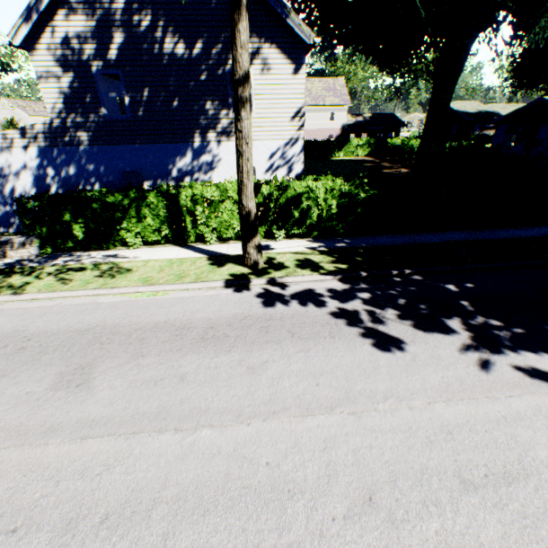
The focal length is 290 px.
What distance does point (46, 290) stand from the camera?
811 cm

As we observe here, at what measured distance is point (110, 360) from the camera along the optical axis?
569 cm

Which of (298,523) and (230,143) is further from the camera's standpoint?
(230,143)

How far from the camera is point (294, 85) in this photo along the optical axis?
38.7 ft

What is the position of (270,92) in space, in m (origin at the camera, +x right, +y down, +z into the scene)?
(-0.13, -7.40, 11.81)

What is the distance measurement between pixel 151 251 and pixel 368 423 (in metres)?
9.17

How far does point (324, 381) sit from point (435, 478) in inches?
78.3

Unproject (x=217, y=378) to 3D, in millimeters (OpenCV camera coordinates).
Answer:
(-1022, 1907, 5209)

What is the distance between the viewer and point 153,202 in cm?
1043

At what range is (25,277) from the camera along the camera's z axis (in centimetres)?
891

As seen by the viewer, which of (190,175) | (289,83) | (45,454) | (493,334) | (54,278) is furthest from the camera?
(190,175)

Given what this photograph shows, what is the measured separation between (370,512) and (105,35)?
1536 cm

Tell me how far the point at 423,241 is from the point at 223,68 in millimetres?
10191

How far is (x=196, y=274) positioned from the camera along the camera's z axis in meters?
8.77

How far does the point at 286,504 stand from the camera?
3.43 metres

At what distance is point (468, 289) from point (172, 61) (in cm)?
1293

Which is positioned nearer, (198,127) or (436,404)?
(436,404)

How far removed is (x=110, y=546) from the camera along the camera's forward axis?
3121 mm

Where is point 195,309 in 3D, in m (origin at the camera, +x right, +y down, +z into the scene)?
(-1.99, 0.90, 7.27)

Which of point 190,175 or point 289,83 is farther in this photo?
point 190,175

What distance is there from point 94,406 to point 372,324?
5599mm

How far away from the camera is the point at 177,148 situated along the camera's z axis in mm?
12420

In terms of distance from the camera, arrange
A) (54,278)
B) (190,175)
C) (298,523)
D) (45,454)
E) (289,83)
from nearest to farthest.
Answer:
(298,523)
(45,454)
(54,278)
(289,83)
(190,175)
